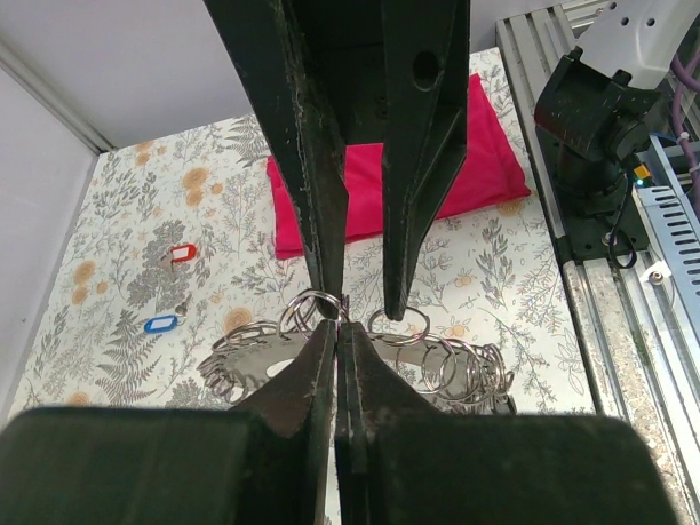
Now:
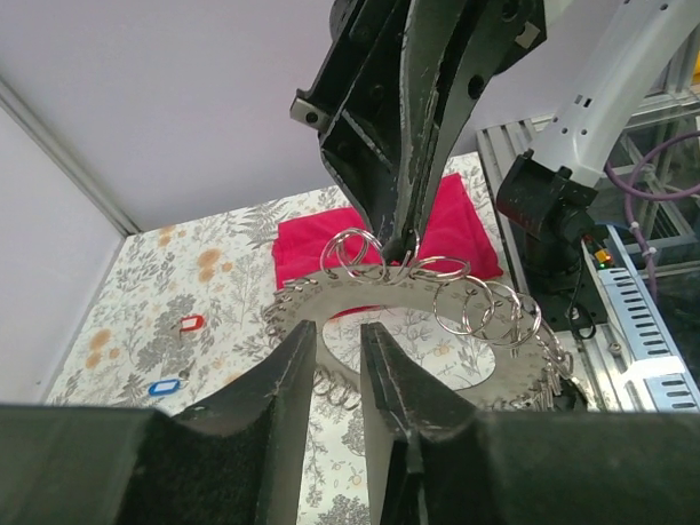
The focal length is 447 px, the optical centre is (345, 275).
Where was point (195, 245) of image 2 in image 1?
[177, 163]
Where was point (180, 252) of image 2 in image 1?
[161, 172]
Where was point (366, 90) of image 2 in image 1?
moved
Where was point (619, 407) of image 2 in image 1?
[658, 342]
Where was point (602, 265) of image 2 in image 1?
[640, 183]
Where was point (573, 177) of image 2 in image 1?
[632, 83]
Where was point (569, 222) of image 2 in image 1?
[623, 138]
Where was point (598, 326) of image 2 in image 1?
[638, 253]
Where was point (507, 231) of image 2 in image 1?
[534, 144]
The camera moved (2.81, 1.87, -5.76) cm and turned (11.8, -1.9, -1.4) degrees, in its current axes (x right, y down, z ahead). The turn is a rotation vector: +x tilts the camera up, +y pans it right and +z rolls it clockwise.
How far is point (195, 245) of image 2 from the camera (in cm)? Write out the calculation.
In image 1: (177, 163)
Lens distortion: small
With the camera's turn undone = (177, 163) rotated by (-11.8, 1.9, 1.4) degrees = (200, 254)
Disparity in y = 254 - 245 = 9 px, too small to triangulate
Estimated depth ~ 81.8 cm
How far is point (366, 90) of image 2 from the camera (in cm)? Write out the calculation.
In image 1: it moved, so can't triangulate
Estimated depth ~ 19.9 cm
